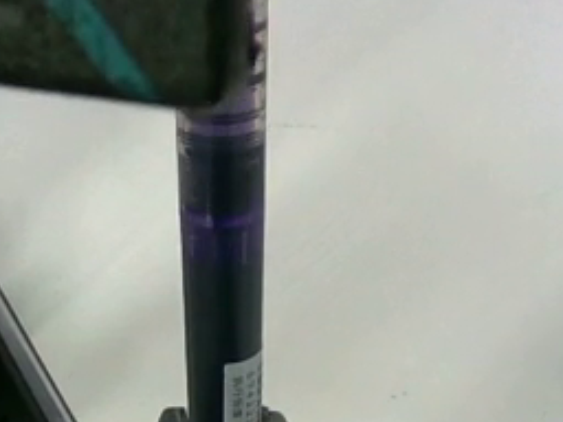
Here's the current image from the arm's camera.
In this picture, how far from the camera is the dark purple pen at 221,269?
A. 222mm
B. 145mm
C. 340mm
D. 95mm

D. 95mm

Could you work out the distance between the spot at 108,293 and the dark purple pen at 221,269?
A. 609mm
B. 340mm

B. 340mm

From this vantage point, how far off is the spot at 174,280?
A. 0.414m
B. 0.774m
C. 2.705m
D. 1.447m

A. 0.414m

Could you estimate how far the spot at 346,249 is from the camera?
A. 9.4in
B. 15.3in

B. 15.3in

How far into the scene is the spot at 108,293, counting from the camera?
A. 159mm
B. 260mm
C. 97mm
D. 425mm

D. 425mm

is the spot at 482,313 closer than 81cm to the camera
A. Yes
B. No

A. Yes

